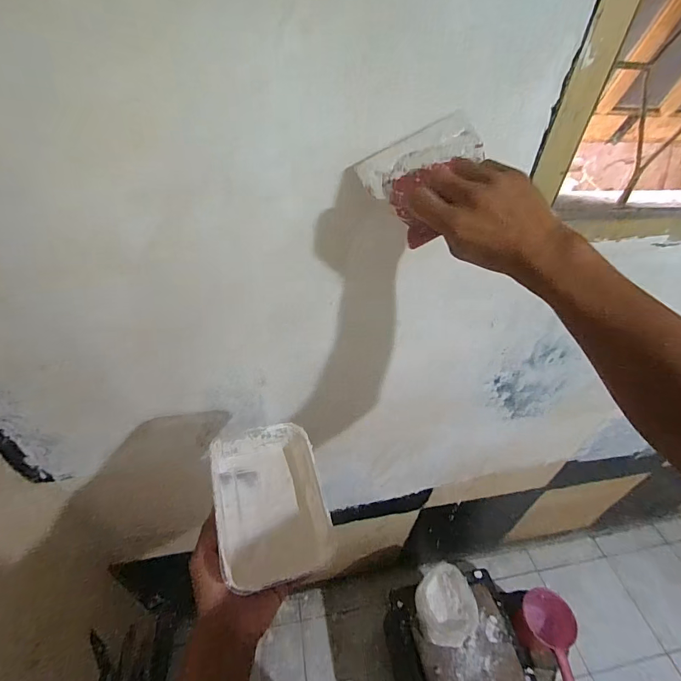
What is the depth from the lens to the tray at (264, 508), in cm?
43.2
